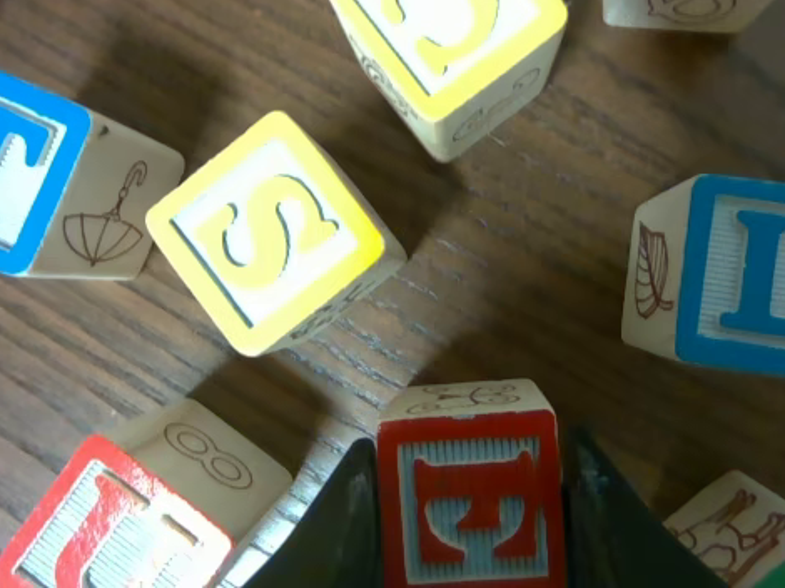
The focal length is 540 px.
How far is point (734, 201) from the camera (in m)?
0.09
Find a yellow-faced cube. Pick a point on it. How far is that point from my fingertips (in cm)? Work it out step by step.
Where the fingertips would meet: pixel (454, 483), depth ~ 9.5 cm
Yellow-faced cube: pixel (278, 243), depth ~ 8.7 cm
Ahead = object depth - fingertip depth = 8.7 - 9.5 = -0.8 cm
Right of the fingertips ~ -2.8 cm
Down from the fingertips ~ -4.1 cm
Distance = sqrt(ahead**2 + right**2 + down**2) = sqrt((-0.8)**2 + (-2.8)**2 + (-4.1)**2) = 5.0 cm
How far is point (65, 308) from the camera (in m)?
0.12
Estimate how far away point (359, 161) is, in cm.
11.7
